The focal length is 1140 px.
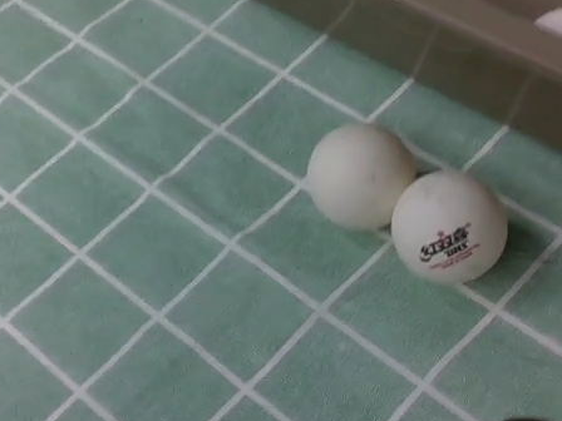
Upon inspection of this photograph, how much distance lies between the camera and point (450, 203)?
342 millimetres

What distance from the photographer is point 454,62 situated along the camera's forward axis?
1.187 ft

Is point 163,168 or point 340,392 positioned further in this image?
point 163,168

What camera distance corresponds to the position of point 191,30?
43.4 centimetres

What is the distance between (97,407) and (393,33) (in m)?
0.155

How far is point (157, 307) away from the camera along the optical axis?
37.4 cm

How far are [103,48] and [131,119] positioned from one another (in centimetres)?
3.9

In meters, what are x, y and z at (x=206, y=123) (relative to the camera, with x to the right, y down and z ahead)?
(-0.027, -0.031, 0.410)

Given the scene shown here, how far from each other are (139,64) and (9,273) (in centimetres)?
9.5

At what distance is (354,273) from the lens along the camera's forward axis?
36.4 centimetres

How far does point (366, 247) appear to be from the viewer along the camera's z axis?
368 millimetres

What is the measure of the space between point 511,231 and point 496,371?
48 millimetres

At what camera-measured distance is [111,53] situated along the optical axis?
0.437 metres

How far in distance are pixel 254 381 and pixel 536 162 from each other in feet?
0.381

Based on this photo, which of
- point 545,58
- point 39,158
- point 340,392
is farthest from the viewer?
point 39,158

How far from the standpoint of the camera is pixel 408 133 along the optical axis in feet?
1.272

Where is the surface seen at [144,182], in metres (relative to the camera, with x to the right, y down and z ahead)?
(-0.048, -0.010, 0.402)

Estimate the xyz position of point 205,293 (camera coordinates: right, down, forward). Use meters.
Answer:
(-0.025, 0.027, 0.373)

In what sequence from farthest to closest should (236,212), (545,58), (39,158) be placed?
(39,158) > (236,212) > (545,58)

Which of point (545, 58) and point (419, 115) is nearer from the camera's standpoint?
point (545, 58)

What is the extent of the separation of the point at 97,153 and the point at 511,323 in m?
0.163

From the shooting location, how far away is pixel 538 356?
33.6 centimetres

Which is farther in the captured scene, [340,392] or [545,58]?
[340,392]
